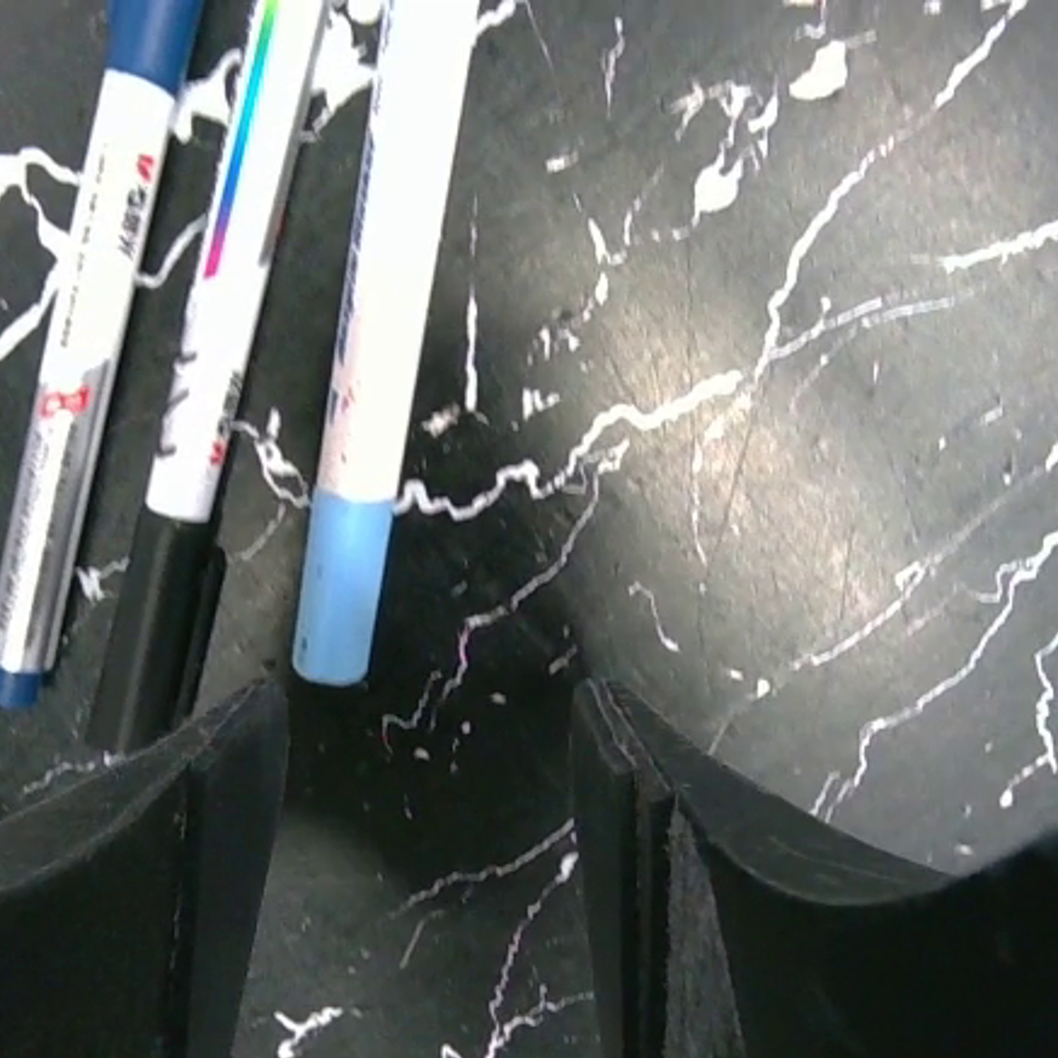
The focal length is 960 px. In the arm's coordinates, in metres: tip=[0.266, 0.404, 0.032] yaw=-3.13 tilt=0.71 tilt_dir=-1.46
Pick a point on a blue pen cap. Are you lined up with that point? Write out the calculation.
Blue pen cap: pixel (168, 54)
Where the gripper would land if lowered vertically: (435, 675)
Gap right in the picture ≈ -0.038 m
Gap up in the picture ≈ 0.094 m
Picture right, in the arm's axes = (cos(yaw), sin(yaw)) = (cos(-3.13), sin(-3.13)) = (-1.000, -0.012)
Picture up, in the arm's axes = (-sin(yaw), cos(yaw)) = (0.012, -1.000)
Move = gap right × picture right + gap up × picture up = -0.038 × (-1.000, -0.012) + 0.094 × (0.012, -1.000) = (0.039, -0.094) m
Target = tip + move = (0.266, 0.404) + (0.039, -0.094) = (0.305, 0.310) m
Length of the move = √(0.039² + (-0.094)²) = 0.102 m
Lined up (within 0.02 m)? 0.102 ≥ 0.02, so no
